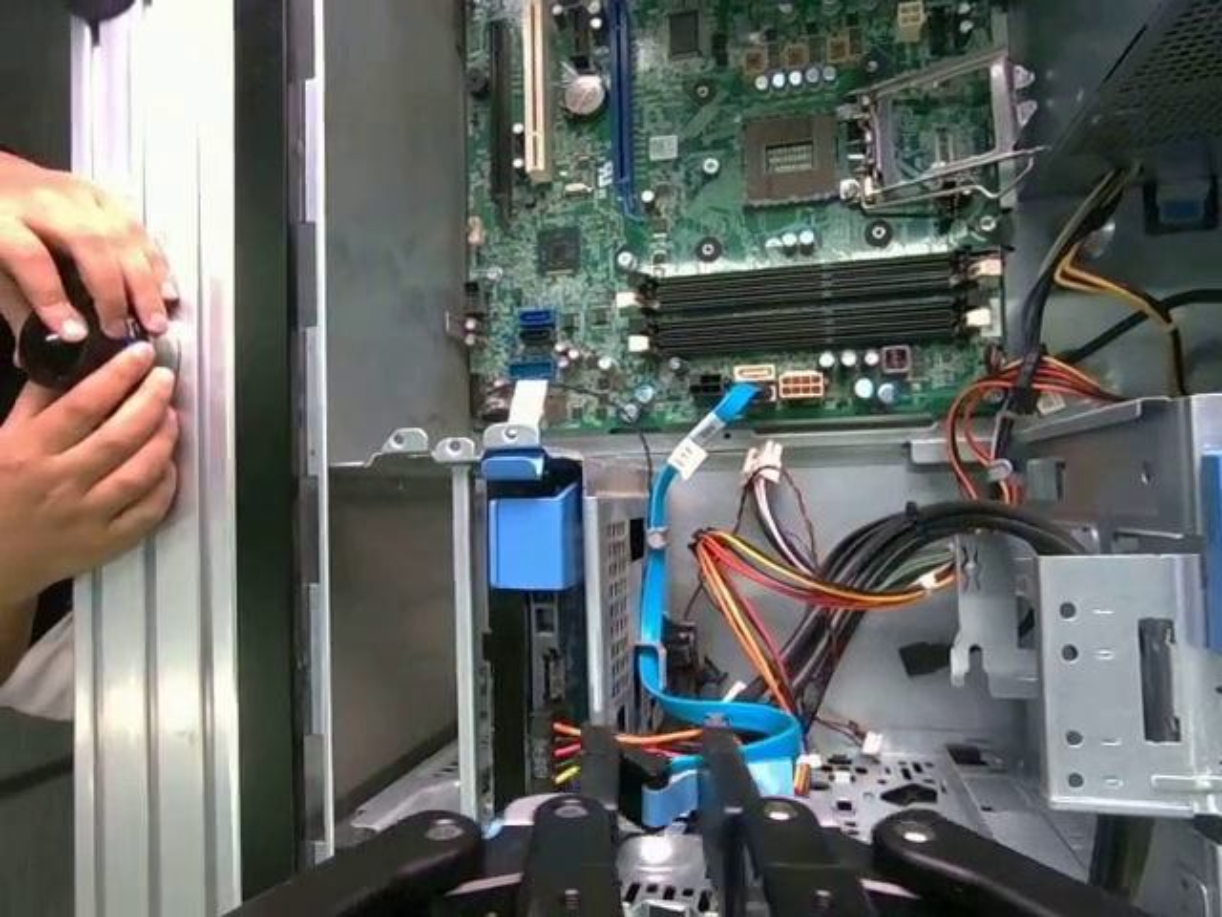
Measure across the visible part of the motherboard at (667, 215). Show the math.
Actual size ~ 24.4 cm
Edges: (470, 215), (1003, 215)
Apparent size = 1003 - 470 = 533 px
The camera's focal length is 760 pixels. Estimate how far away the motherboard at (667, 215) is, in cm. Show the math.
Distance = focal length * actual size / apparent size = 760 * 24.4 / 533 = 34.8 cm
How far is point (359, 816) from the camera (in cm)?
23.5
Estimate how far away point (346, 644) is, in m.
0.266
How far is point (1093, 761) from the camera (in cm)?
17.6
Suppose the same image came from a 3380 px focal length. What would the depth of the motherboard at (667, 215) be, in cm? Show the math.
Distance = focal length * actual size / apparent size = 3380 * 24.4 / 533 = 154.7 cm
